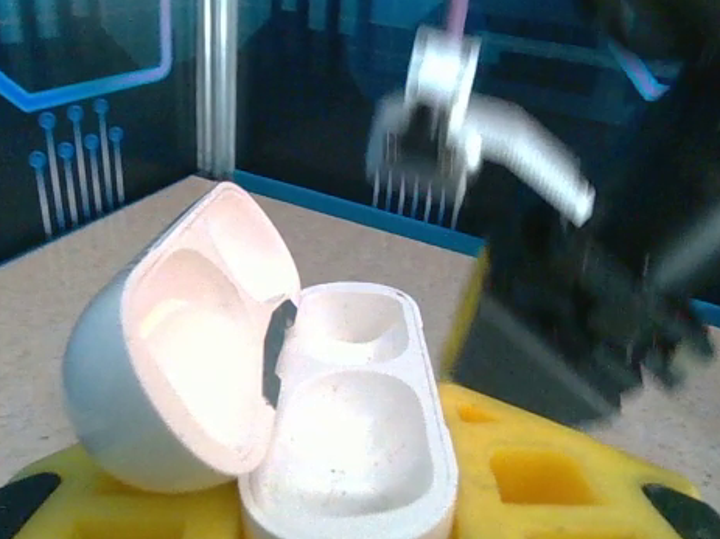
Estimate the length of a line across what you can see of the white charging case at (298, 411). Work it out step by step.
True span: about 3.7 cm
Edges: (107, 284), (453, 514)
Span in the image = sqrt((453 - 107)^2 + (514 - 284)^2) = 415 px
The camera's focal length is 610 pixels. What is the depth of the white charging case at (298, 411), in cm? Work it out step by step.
Depth = focal length * true span / span in the image = 610 * 3.7 / 415 = 5.4 cm
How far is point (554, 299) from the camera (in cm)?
19.5
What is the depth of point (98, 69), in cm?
68.7
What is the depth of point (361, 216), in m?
0.82
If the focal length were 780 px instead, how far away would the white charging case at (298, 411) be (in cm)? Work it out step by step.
Depth = focal length * true span / span in the image = 780 * 3.7 / 415 = 7.0 cm
